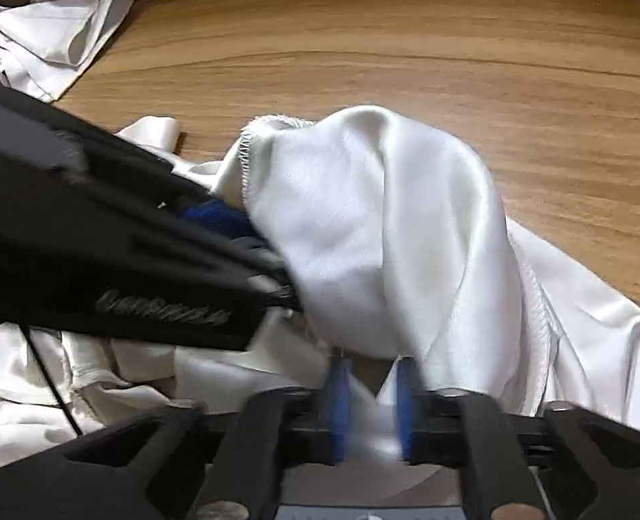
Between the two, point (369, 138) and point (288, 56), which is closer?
point (369, 138)

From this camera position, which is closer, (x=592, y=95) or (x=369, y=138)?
(x=369, y=138)

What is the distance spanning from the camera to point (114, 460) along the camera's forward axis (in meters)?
0.073

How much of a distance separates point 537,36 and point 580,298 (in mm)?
195

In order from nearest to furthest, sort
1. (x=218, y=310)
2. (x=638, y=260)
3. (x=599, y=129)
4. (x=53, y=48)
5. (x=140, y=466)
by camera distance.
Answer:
(x=140, y=466), (x=218, y=310), (x=638, y=260), (x=599, y=129), (x=53, y=48)

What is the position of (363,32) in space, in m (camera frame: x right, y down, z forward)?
(0.029, -0.168, 0.347)

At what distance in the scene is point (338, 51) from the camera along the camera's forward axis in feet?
1.129

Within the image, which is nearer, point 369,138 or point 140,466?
point 140,466

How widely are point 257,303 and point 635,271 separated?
0.618 ft

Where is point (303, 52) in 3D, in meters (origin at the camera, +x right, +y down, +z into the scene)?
(-0.014, -0.154, 0.356)

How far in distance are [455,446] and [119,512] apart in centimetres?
5.8

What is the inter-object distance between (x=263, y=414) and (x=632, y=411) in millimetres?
167

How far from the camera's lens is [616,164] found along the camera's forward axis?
0.240 m

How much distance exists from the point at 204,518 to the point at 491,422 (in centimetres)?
5.1

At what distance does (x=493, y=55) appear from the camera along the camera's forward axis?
0.300 meters

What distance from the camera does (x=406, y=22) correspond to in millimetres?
338

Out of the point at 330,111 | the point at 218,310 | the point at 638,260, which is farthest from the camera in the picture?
the point at 330,111

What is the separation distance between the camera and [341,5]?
1.216 ft

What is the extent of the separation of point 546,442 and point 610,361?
0.135 meters

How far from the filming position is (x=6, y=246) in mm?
80

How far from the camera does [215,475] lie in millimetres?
66

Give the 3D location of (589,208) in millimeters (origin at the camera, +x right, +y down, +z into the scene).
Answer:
(139, -26, 235)

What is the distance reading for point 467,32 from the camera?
31.5cm
